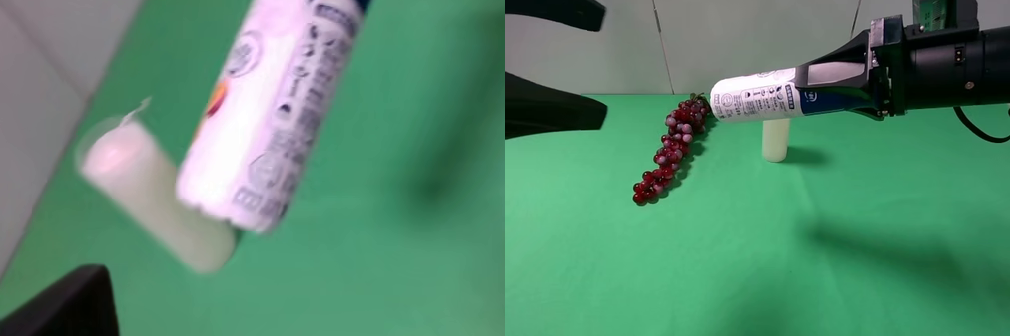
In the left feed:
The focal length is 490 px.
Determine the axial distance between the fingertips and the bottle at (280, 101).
~4.2 inches.
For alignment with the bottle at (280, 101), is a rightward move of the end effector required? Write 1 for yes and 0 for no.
0
